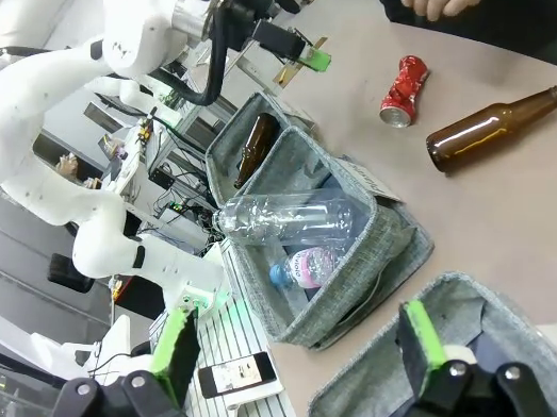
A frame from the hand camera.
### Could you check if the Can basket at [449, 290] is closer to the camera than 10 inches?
no

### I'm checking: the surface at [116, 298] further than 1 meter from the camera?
yes

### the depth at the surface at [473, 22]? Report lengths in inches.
Roughly 24.2 inches.

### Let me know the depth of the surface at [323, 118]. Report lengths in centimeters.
Maybe 78.7 centimeters.

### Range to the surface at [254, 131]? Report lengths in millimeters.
Somewhere near 889 millimeters.

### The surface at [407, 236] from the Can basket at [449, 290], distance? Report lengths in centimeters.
My estimate is 11.2 centimeters.

